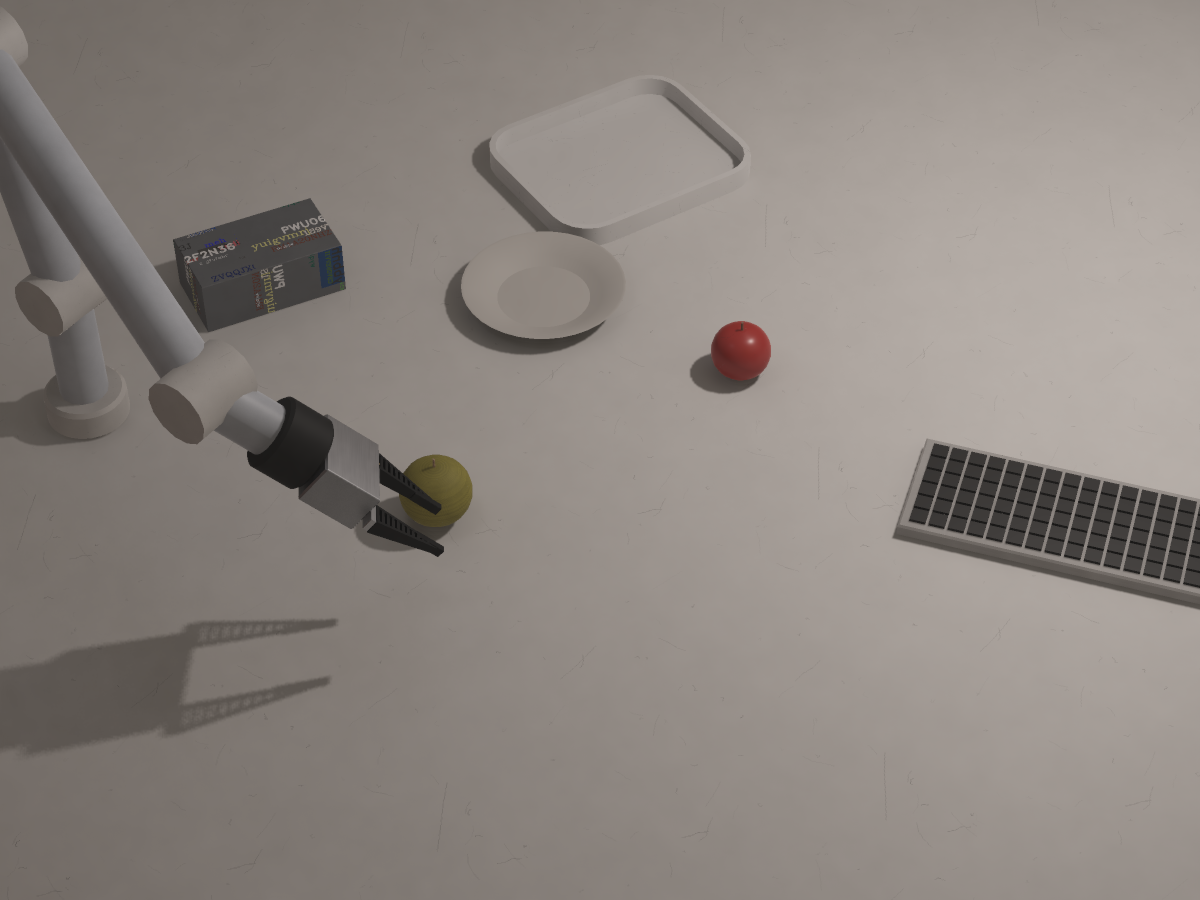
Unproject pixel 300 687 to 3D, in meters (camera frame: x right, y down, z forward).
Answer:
(-0.276, 0.219, 2.216)

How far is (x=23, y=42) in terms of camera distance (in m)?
2.203

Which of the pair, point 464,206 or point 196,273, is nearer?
point 196,273

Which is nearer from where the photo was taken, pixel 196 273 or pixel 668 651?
pixel 668 651

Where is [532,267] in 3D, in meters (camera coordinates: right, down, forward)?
(-0.074, -0.200, 2.636)

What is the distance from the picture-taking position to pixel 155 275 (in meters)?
2.113

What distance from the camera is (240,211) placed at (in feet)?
8.896

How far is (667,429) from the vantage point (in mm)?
2460

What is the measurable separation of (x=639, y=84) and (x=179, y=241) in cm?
60.6

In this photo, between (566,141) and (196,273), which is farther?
(566,141)

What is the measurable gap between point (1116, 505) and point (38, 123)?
1.087 metres

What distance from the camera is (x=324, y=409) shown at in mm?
2481

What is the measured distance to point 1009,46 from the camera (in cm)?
293.9

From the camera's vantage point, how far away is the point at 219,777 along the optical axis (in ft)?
7.029

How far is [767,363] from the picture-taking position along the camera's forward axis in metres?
2.494

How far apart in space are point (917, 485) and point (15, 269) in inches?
40.00

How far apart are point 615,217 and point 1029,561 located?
2.096ft
